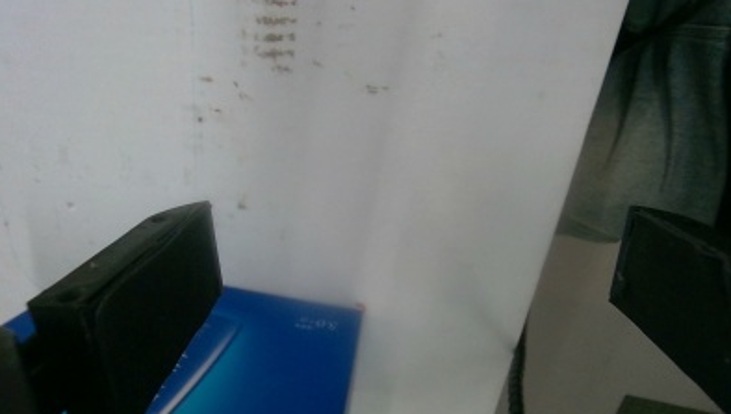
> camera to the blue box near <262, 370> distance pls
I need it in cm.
28.1
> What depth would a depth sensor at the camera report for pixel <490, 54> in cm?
28.0
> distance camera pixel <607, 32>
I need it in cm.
26.9
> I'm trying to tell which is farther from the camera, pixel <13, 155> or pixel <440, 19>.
pixel <13, 155>
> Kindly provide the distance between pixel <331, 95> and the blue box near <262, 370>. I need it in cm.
20.3
